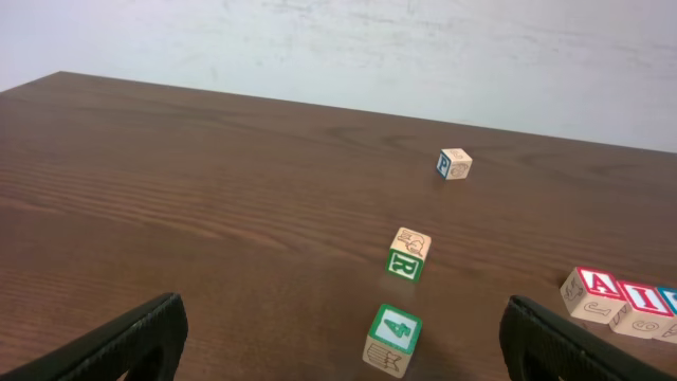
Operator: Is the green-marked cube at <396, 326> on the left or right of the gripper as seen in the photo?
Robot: right
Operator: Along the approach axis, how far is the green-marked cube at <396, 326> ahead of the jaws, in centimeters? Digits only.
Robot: 9.4
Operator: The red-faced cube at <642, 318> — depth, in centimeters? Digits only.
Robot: 25.8
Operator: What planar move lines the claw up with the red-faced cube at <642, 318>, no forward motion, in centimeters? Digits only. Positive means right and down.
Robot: [22.9, 12.8]
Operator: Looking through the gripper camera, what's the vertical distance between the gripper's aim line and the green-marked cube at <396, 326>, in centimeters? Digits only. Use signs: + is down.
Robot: 10.8
